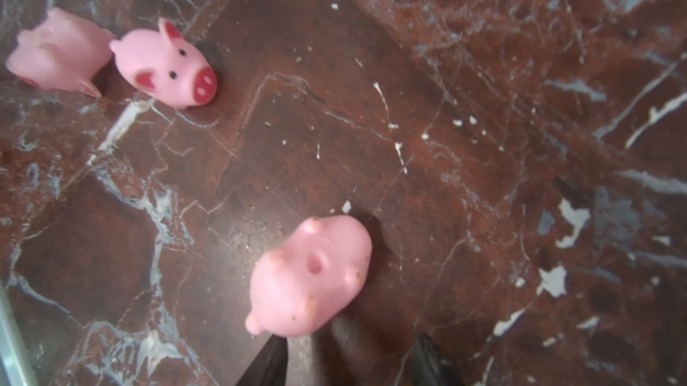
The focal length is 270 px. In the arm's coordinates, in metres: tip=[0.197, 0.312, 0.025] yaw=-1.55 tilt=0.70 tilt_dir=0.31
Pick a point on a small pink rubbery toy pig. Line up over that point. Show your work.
Small pink rubbery toy pig: at (309, 275)
Spot straight below the gripper: (352, 331)
Offset right in the picture ≈ -0.008 m
Offset up in the picture ≈ 0.023 m
Picture right, in the arm's axes = (cos(yaw), sin(yaw)) = (cos(-1.55), sin(-1.55)) = (0.021, -1.000)
Picture up, in the arm's axes = (-sin(yaw), cos(yaw)) = (1.000, 0.021)
Move = offset right × picture right + offset up × picture up = -0.008 × (0.021, -1.000) + 0.023 × (1.000, 0.021) = (0.023, 0.008) m
New position = tip + move = (0.197, 0.312) + (0.023, 0.008) = (0.220, 0.320) m
Length of the move = √(0.023² + 0.008²) = 0.024 m
Already lined up (within 0.02 m)? 0.024 ≥ 0.02, so no
